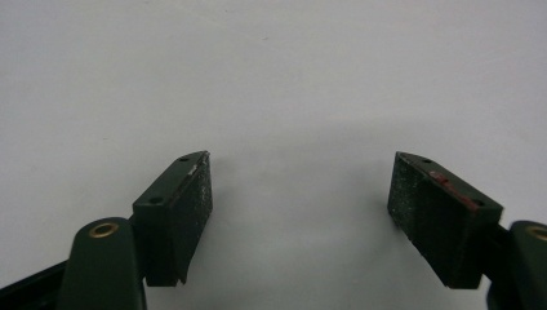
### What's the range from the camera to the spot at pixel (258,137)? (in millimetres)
about 127 millimetres

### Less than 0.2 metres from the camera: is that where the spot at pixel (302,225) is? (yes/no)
yes

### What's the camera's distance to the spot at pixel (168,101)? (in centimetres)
about 13.8 centimetres

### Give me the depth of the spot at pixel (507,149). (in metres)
about 0.123 metres

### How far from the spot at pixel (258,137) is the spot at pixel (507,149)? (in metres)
about 0.110 metres

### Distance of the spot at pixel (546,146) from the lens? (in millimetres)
about 123 millimetres

